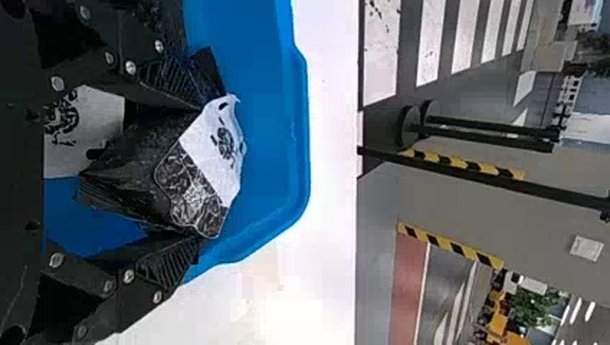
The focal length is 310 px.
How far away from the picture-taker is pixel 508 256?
6.961 ft

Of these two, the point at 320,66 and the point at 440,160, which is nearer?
the point at 320,66

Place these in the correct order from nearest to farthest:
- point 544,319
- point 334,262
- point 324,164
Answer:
point 324,164, point 334,262, point 544,319

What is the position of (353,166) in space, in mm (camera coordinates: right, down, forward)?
(66, -7, 430)

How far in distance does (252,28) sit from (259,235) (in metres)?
0.138

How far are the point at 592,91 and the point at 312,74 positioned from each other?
1310.4cm

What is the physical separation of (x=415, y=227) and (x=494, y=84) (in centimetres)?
281.4

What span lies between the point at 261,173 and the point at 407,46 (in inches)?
84.35

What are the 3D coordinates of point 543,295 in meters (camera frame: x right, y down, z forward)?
(6.632, 3.470, 8.596)

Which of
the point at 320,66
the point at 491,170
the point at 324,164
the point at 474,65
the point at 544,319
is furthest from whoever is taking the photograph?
the point at 544,319

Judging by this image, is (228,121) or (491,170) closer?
(228,121)

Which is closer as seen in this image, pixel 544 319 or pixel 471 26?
pixel 471 26

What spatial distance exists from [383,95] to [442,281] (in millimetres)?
3624

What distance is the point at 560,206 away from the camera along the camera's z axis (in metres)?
1.825

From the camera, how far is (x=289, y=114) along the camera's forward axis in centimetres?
21.1

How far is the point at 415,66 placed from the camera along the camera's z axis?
87.95 inches

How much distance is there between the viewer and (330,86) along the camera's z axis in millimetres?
349

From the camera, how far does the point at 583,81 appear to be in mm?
9762

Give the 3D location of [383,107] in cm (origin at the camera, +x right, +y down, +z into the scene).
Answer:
(51.0, -42.2, 203.4)

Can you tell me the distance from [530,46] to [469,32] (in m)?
3.420

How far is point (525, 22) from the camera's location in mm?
4767

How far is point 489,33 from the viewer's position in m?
3.434

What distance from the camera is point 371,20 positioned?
5.560 ft
